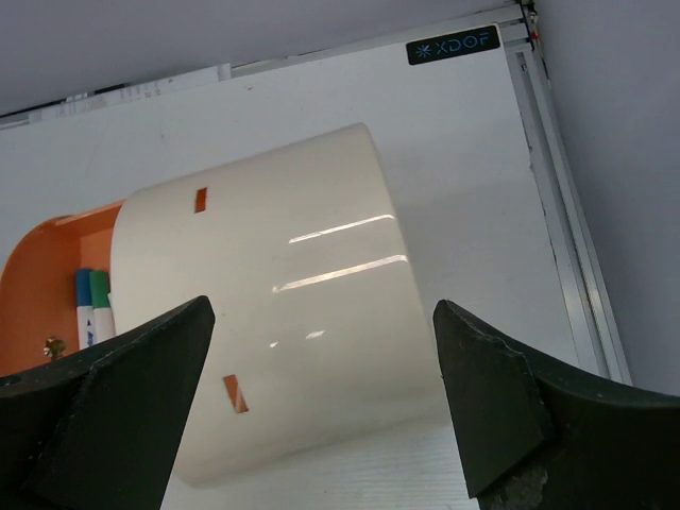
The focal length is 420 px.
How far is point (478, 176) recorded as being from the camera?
469 millimetres

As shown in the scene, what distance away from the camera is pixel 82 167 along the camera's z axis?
570 millimetres

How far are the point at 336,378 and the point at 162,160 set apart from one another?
1.475ft

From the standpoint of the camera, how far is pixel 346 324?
212 millimetres

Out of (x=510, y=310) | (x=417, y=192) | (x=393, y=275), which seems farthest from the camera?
(x=417, y=192)

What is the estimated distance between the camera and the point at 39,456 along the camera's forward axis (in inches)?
2.55

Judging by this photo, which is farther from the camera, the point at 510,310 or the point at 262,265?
the point at 510,310

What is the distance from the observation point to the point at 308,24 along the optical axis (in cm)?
52.9

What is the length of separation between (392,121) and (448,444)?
365 millimetres

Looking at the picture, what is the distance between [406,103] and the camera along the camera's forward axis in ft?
1.648

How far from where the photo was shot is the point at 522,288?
1.425 ft

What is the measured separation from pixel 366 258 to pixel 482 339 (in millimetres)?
115

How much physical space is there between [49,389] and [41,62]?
2.138 feet

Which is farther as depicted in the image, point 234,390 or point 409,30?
point 409,30

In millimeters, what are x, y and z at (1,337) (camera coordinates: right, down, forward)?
(-199, 45, 242)

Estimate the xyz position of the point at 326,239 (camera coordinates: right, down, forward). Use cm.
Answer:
(-0.7, -1.1, 21.9)

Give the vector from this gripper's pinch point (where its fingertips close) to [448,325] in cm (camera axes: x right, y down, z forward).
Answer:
(4.1, 0.4, -1.7)

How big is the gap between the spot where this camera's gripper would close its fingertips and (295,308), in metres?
0.067

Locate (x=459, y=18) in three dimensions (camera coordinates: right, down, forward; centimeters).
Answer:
(15.3, -31.1, 52.8)

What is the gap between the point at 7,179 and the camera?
58.9 cm

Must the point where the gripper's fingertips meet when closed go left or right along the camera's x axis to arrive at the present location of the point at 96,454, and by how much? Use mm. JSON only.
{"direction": "left", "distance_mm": 41}

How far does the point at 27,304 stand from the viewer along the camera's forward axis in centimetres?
26.3

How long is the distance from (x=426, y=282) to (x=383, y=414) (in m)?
0.242

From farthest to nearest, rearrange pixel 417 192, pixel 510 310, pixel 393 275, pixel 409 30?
pixel 409 30
pixel 417 192
pixel 510 310
pixel 393 275

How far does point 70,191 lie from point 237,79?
0.903 feet

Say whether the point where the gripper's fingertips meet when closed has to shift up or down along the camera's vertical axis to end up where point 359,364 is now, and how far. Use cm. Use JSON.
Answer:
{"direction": "down", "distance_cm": 3.7}

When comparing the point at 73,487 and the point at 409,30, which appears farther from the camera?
the point at 409,30
